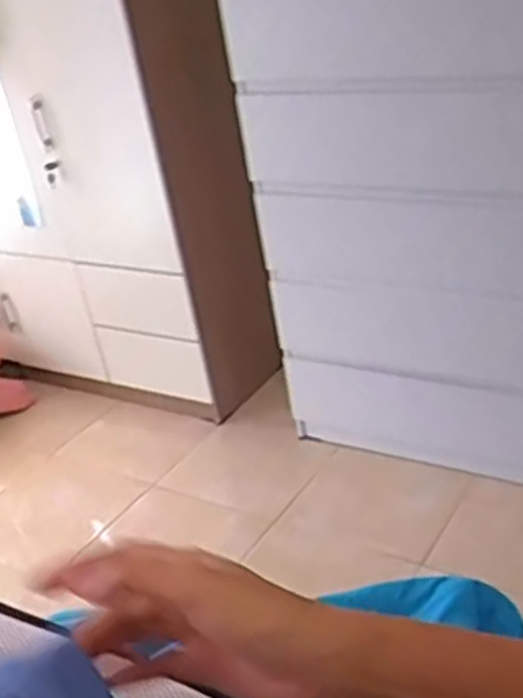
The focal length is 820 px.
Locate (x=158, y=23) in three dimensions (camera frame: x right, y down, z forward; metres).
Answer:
(-0.213, -0.674, 1.771)

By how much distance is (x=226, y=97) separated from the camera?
1.789 m

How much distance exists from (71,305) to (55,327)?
126 mm

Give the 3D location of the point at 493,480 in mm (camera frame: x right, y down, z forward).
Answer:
(527, 298, 1814)

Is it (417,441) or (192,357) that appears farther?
(192,357)

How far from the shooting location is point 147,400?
2.270 meters

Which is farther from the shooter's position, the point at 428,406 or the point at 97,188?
the point at 97,188

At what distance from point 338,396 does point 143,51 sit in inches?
34.29

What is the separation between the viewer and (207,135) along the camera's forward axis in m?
1.840

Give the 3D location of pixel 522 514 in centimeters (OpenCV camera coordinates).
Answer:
(58.2, 36.9, 177.6)

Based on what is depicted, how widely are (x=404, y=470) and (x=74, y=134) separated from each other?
3.698 feet

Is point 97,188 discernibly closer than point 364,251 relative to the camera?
No

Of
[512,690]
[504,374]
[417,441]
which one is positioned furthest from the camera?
[417,441]

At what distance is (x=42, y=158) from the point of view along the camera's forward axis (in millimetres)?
2049

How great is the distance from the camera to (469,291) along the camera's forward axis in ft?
5.263

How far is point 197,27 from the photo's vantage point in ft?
5.714

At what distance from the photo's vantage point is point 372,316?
1774 mm

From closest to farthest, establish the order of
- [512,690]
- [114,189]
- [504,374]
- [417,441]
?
[512,690], [504,374], [417,441], [114,189]

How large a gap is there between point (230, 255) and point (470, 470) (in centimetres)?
74.5

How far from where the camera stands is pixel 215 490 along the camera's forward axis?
2019 mm

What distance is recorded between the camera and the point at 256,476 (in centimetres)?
206.2

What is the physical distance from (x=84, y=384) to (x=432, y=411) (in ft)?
3.454

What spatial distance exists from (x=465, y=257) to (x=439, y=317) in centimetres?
15.4
